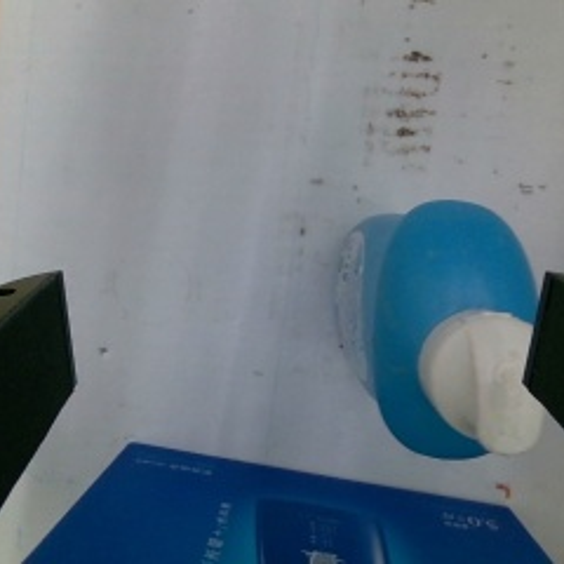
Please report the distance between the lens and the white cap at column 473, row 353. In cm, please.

12.5 cm

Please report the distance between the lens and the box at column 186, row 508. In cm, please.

26.1 cm

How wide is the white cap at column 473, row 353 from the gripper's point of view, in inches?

0.9 in

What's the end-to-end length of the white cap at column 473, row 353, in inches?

1.4 in

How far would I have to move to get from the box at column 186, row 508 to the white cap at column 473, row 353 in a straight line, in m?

0.190 m

